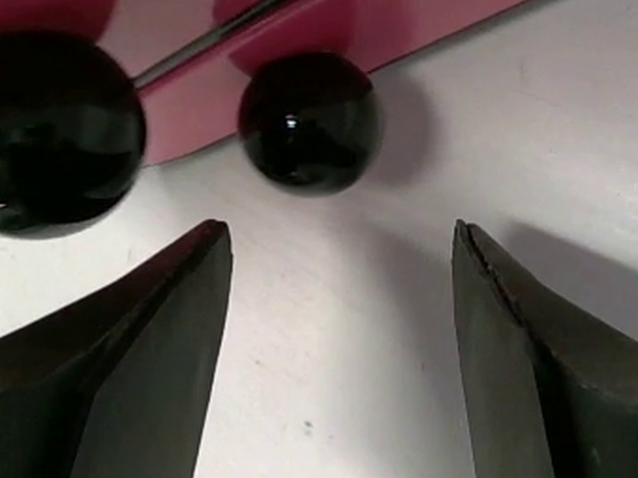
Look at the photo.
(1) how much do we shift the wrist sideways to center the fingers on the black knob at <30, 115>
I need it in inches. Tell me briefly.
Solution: About 1.5 inches to the left, I think.
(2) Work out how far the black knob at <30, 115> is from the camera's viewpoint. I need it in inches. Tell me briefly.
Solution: Around 3.8 inches.
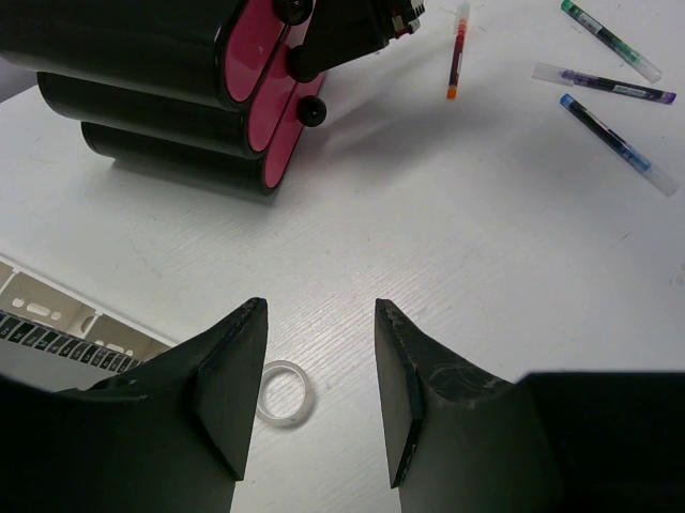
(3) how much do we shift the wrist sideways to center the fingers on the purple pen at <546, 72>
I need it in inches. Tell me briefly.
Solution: About 9.3 inches to the right, I think.
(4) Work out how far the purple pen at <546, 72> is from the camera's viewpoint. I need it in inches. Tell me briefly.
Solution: Around 18.0 inches.
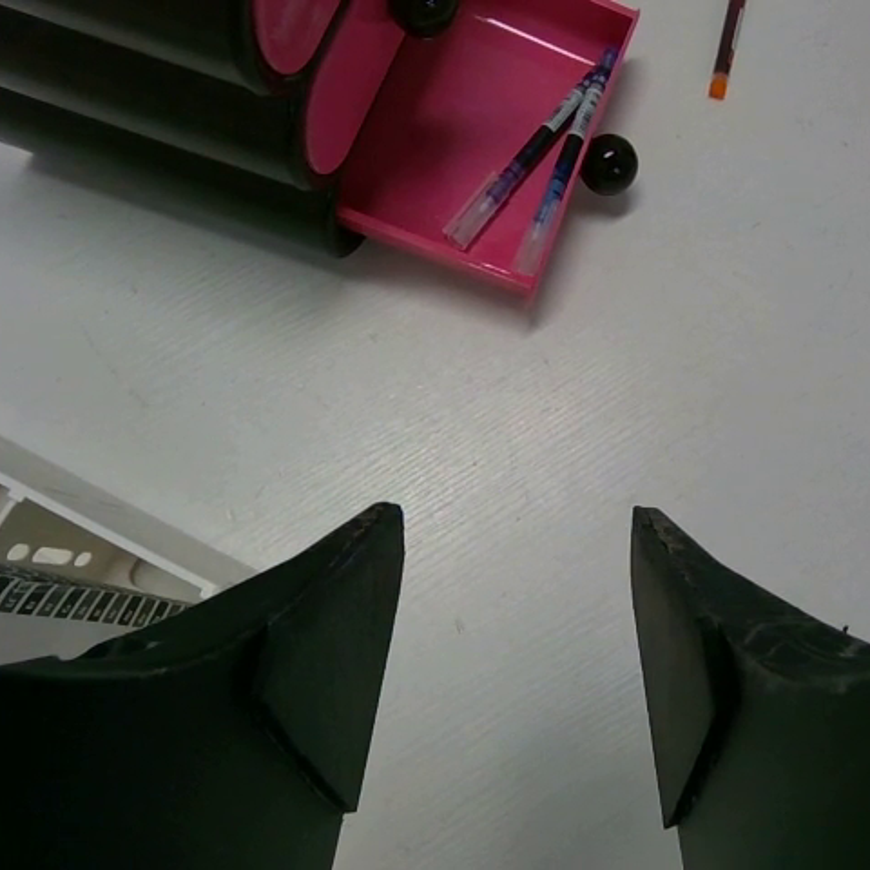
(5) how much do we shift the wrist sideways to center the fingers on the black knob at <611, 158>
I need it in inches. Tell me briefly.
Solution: About 1.6 inches to the right, I think.
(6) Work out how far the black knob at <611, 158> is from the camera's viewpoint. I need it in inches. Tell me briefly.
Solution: Around 14.1 inches.
